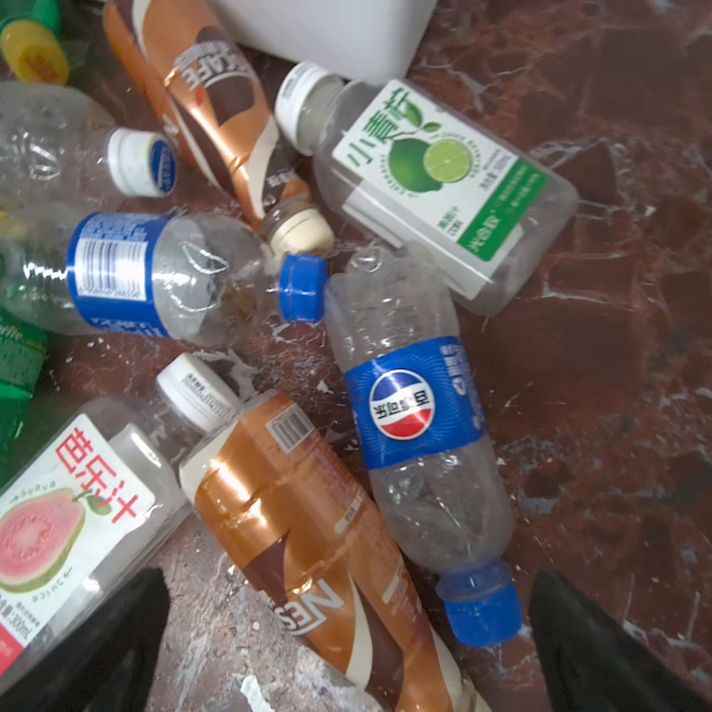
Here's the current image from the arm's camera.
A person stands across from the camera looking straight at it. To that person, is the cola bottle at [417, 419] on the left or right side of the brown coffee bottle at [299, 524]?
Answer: left
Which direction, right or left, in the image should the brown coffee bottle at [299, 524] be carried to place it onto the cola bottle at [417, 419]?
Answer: right
